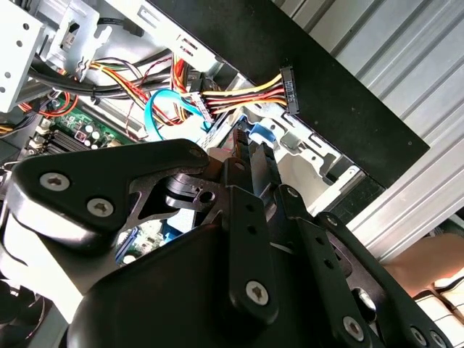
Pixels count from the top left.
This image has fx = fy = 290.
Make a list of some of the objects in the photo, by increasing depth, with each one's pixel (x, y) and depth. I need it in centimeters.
1. silver metal bracket: [21, 38]; 15.1 cm
2. blue cable: [151, 125]; 17.9 cm
3. black cable bundle: [39, 71]; 22.4 cm
4. silver metal bracket: [70, 43]; 24.7 cm
5. black cable bundle: [28, 119]; 31.3 cm
6. green circuit board: [75, 121]; 32.3 cm
7. blue cable: [129, 241]; 40.0 cm

